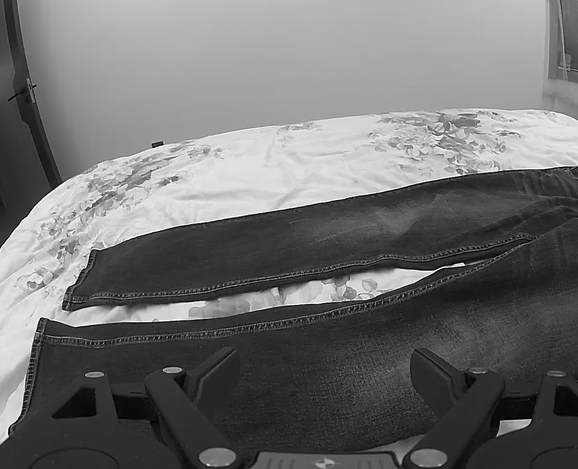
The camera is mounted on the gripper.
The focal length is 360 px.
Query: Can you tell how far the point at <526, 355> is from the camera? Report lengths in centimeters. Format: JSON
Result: {"result_cm": 28.2}
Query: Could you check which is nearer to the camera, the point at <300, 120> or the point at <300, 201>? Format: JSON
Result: {"result": "point at <300, 201>"}
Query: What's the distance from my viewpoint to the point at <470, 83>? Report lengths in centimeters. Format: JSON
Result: {"result_cm": 184.9}
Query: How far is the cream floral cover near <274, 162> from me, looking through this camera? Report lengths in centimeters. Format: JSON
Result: {"result_cm": 77.3}
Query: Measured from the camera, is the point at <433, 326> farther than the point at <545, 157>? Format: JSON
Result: {"result": false}
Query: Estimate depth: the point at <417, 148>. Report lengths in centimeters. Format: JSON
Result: {"result_cm": 74.7}
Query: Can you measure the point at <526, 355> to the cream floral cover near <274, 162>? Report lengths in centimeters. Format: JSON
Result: {"result_cm": 62.0}
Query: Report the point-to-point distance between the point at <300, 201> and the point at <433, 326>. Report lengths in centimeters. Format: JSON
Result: {"result_cm": 34.3}
